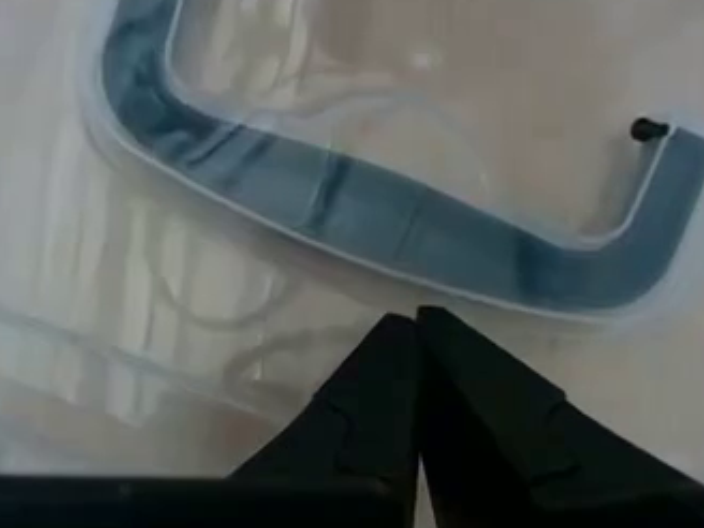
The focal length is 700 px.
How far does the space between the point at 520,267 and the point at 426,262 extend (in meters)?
0.02

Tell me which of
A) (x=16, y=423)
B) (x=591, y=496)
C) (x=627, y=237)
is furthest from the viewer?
(x=627, y=237)

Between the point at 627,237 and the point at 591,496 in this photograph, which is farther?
the point at 627,237

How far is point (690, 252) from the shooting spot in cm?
12.5

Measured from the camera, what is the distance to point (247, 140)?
0.382ft

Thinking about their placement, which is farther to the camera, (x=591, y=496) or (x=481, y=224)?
(x=481, y=224)

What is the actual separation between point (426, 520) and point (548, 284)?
43 mm

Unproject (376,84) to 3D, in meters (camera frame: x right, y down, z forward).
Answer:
(0.004, -0.032, 0.122)

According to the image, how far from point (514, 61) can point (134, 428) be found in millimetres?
91

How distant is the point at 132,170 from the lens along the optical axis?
0.11 m

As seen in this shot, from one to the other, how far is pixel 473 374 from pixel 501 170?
52 millimetres

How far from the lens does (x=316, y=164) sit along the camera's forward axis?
0.385 feet

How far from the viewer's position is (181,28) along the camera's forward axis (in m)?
0.12

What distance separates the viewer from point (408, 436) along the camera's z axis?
2.66 inches

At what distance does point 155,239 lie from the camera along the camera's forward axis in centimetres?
11.1

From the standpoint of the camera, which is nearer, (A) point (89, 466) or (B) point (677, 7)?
(A) point (89, 466)

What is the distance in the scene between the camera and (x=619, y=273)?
0.12 metres

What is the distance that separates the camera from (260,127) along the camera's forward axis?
0.12 m

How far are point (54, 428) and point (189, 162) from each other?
0.05 meters

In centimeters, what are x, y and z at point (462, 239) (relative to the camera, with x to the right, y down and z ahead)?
(1.9, -0.4, 11.9)

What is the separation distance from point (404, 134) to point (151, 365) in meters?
0.06

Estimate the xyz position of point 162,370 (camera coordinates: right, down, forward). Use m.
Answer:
(-0.029, 0.016, 0.108)

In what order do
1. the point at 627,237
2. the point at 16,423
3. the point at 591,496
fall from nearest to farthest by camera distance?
the point at 591,496 → the point at 16,423 → the point at 627,237
